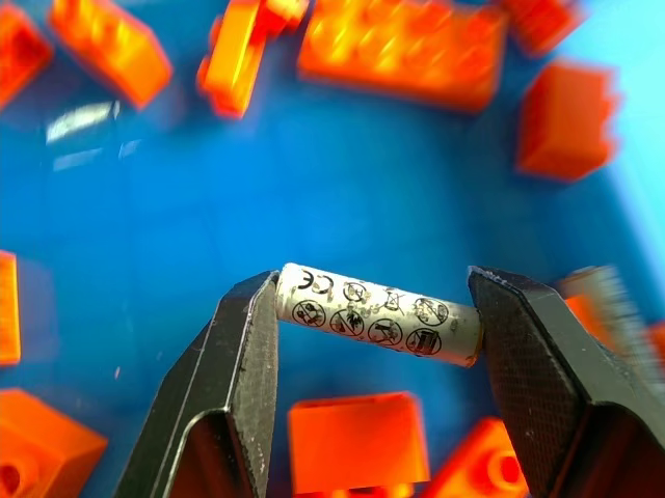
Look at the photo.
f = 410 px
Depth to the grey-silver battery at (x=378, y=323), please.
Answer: About 95 millimeters from the camera.
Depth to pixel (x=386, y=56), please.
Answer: About 127 millimeters from the camera.
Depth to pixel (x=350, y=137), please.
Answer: About 128 millimeters from the camera.
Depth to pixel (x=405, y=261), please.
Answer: About 120 millimeters from the camera.
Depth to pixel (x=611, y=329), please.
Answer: About 105 millimeters from the camera.
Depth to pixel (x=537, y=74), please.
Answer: About 134 millimeters from the camera.
